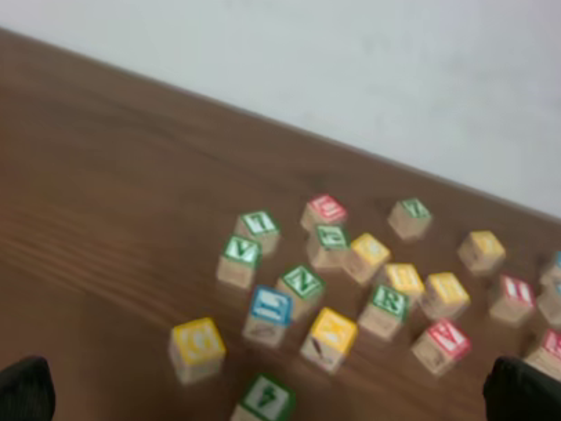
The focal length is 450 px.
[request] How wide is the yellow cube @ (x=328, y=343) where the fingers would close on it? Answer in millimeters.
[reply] Somewhere near 32 mm.
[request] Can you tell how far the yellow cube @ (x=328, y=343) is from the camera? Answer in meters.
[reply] The camera is 0.338 m from the yellow cube @ (x=328, y=343).
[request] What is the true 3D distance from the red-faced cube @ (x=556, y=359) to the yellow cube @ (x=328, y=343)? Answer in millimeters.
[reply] That's roughly 208 mm.
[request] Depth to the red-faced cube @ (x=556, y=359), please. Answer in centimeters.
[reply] Close to 38.1 cm.
